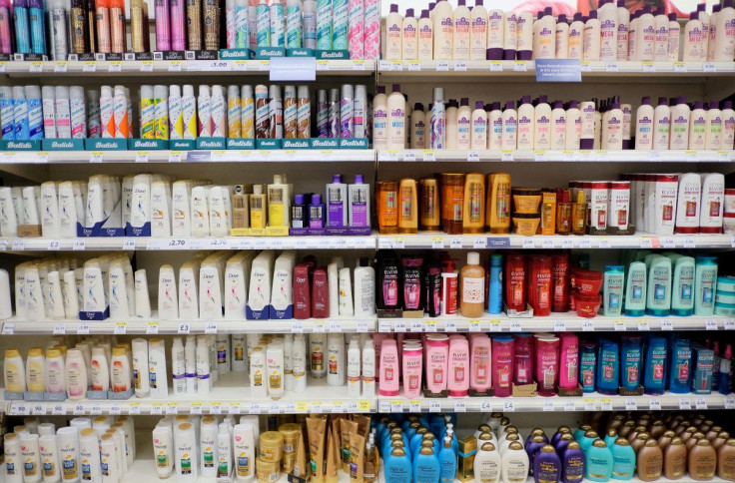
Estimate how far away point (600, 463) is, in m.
2.93
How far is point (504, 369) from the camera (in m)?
3.07
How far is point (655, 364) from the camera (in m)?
3.10
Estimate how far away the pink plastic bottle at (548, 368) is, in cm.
308.8
